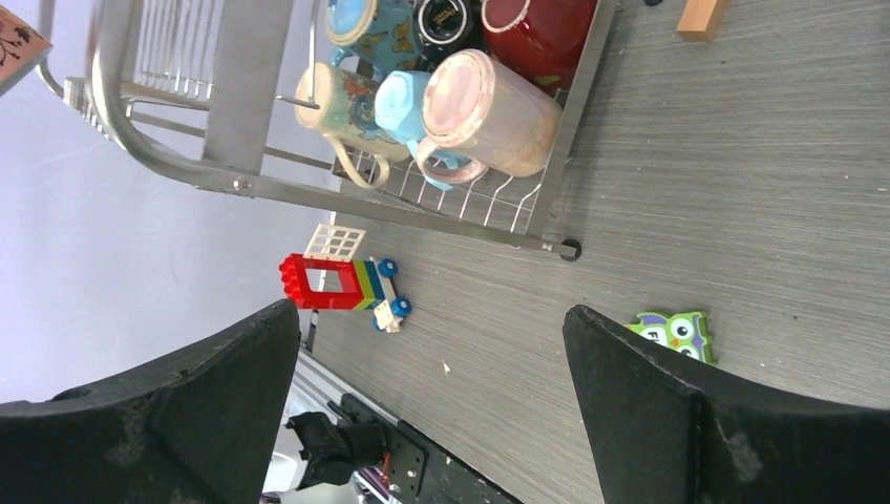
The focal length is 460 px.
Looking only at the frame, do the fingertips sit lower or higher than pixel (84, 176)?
Lower.

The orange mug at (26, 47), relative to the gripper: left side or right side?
Left.

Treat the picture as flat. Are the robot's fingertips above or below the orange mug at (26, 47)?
Below.

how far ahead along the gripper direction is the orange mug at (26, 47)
0.210m.

